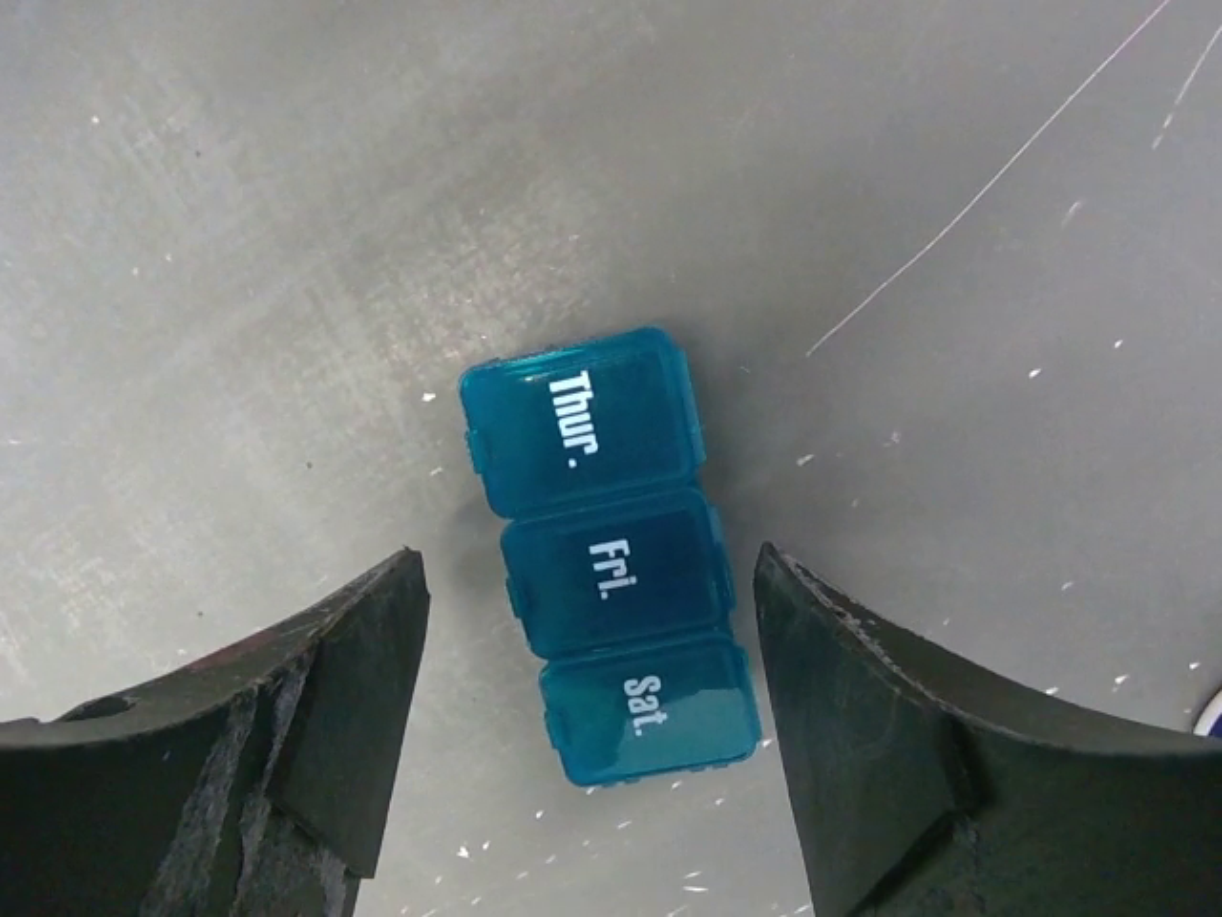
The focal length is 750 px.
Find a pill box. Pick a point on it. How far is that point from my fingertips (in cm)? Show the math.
Where the fingertips would meet: at (592, 566), depth: about 14.9 cm
Pill box: at (592, 421), depth: about 13.0 cm
Forward = object depth - fingertip depth = 13.0 - 14.9 = -1.9 cm
Right of the fingertips: about 0.1 cm
Down from the fingertips: about -2.8 cm
Total distance = sqrt(forward^2 + right^2 + down^2) = sqrt((-1.9)^2 + 0.1^2 + (-2.8)^2) = 3.4 cm
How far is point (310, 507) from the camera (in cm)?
16.2
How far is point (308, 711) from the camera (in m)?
0.087
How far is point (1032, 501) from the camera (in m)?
0.155
